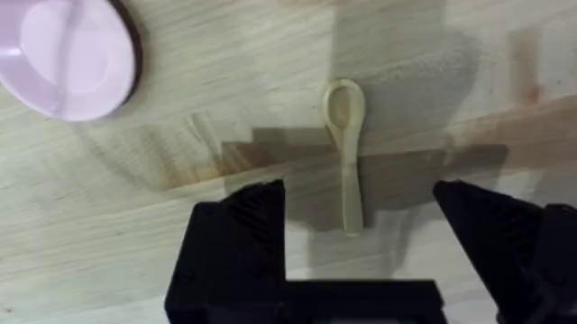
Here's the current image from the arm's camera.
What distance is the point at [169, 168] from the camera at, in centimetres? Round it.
Somewhere near 22 centimetres.
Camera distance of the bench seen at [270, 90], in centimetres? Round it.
19 centimetres or so.
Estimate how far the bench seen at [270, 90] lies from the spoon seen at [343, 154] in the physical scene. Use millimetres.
Roughly 62 millimetres in a straight line.
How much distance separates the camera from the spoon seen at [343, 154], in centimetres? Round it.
21 centimetres, roughly.
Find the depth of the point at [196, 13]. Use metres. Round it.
About 0.18 metres.
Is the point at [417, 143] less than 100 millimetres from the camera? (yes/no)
no
